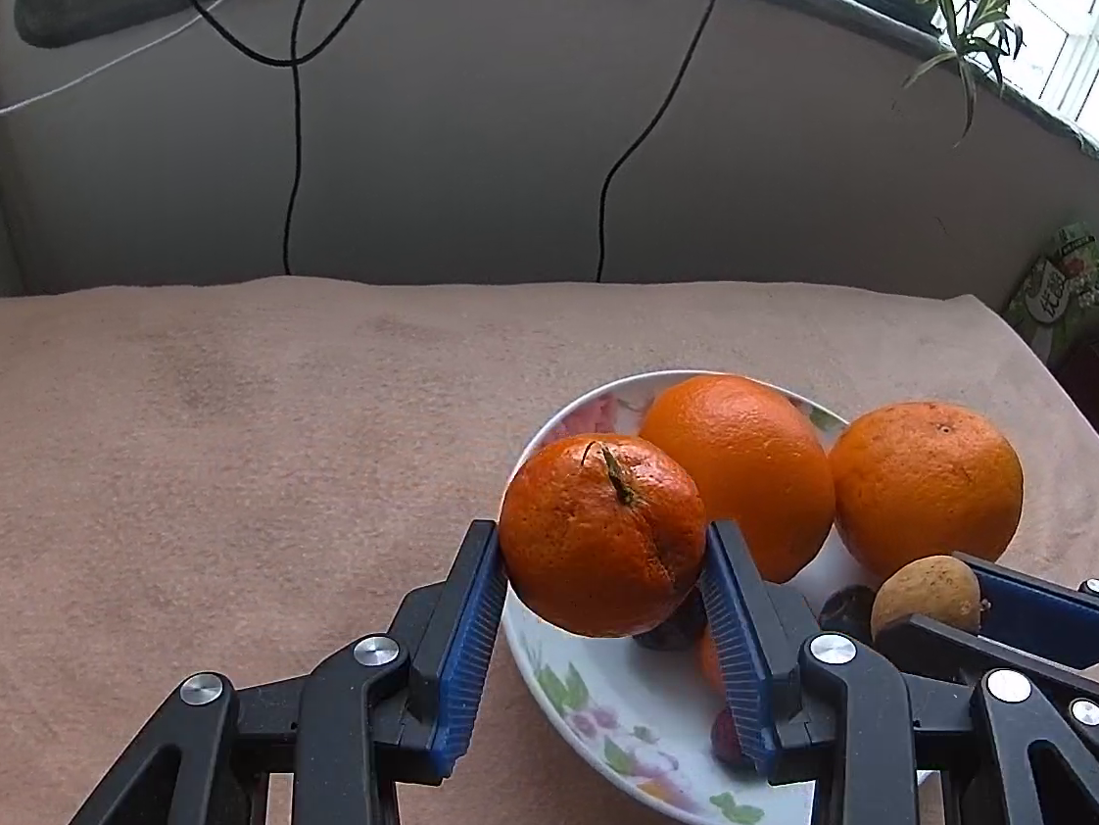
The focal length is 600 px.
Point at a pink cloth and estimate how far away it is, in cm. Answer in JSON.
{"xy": [107, 488], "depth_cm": 16.6}
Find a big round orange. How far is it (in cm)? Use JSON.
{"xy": [754, 457], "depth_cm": 17.2}
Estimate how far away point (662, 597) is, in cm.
10.2
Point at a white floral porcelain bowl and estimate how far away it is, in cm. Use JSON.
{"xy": [635, 708], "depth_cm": 15.5}
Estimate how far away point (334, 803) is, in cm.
4.9
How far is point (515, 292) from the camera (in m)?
0.309
